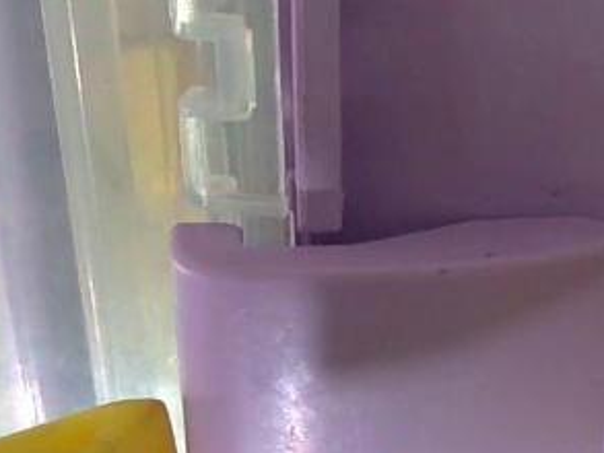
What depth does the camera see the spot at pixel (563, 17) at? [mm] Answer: ~77mm
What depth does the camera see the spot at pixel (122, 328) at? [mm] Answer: ~105mm
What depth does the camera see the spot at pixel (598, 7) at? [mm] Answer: ~76mm
